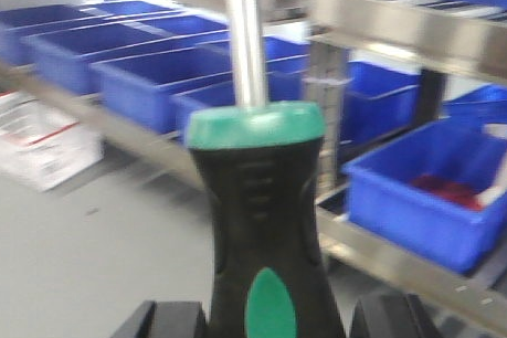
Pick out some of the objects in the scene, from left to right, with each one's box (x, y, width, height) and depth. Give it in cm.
- blue plastic bin: [27, 22, 201, 73], 201.1 cm
- blue plastic bin: [94, 49, 138, 85], 174.3 cm
- blue plastic bin: [172, 73, 130, 69], 174.7 cm
- blue plastic bin: [340, 62, 79, 83], 179.1 cm

